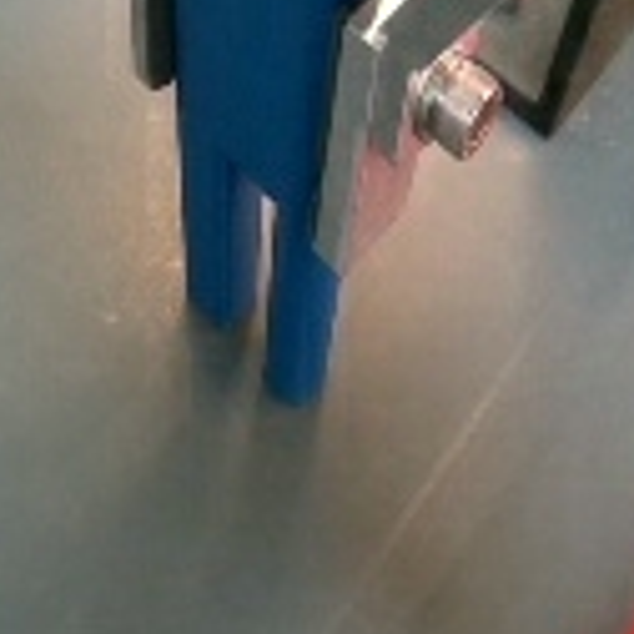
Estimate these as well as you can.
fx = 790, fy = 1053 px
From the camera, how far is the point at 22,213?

8.0 in

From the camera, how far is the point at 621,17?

9.1 in

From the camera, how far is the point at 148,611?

6.5 in

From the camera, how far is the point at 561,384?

7.9 in

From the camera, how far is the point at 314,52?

4.8 in

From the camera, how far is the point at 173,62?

5.8 in

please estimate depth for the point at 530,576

7.0 in

